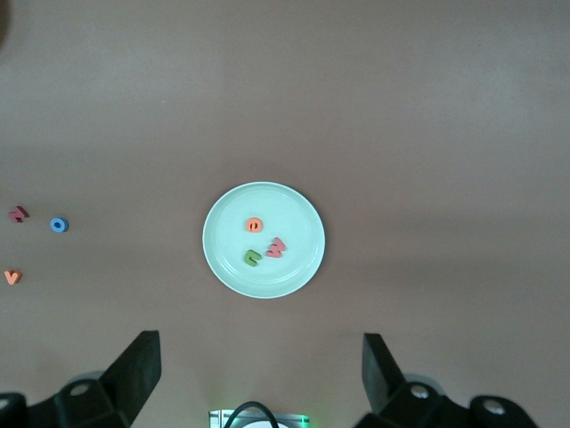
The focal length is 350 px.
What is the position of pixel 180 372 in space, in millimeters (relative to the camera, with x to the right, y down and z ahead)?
(-203, 297, 649)

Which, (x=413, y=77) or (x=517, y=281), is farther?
(x=517, y=281)

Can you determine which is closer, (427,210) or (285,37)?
(285,37)

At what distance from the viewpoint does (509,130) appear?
1.733ft

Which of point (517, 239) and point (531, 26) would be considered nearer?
point (531, 26)

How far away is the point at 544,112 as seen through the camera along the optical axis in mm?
520

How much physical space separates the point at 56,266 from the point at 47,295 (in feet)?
0.21

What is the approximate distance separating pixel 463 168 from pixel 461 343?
0.32m

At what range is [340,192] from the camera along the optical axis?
1.832 feet

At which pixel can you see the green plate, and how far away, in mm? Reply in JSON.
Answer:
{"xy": [227, 267], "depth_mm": 587}

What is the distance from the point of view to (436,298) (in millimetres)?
597

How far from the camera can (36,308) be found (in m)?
0.62

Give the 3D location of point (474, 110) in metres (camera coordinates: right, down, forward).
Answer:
(0.286, -0.161, 0.522)

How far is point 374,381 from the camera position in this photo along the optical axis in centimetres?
12.7

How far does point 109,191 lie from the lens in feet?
1.86

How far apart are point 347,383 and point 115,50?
689 mm

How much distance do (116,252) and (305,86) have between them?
422 mm

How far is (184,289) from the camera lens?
0.61m
